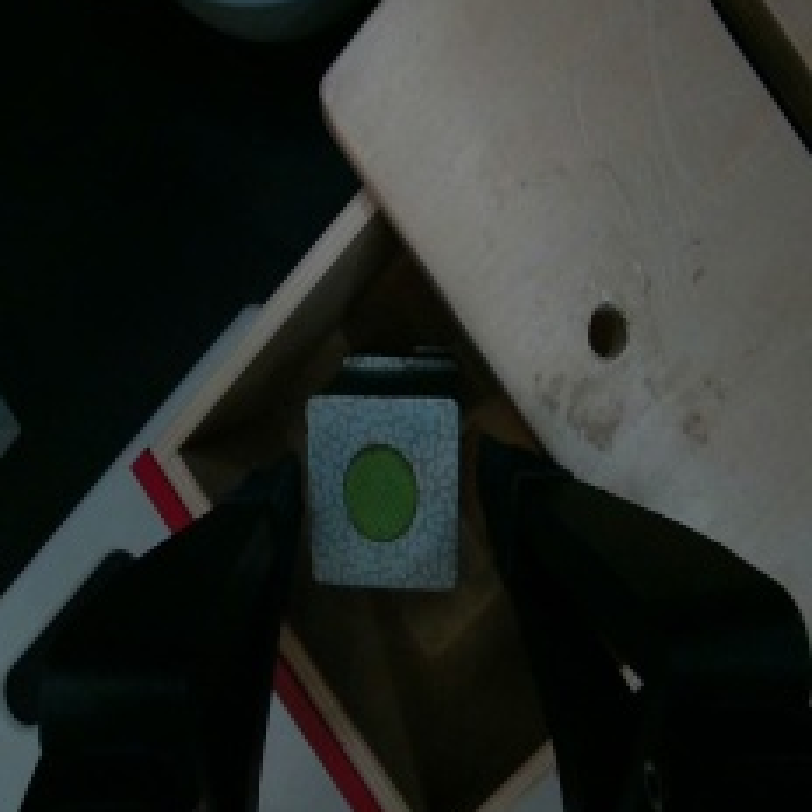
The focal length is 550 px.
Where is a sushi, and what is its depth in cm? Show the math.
Location: (383, 491)
Endpoints: (309, 472), (456, 472)
Size in the image = 456 - 309 = 147 px
True size ≈ 3.6 cm
Depth = focal length · true size / size in the image = 550 · 3.6 / 147 = 13.5 cm
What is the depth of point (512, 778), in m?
0.135
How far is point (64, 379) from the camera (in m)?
0.236
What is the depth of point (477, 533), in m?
0.220
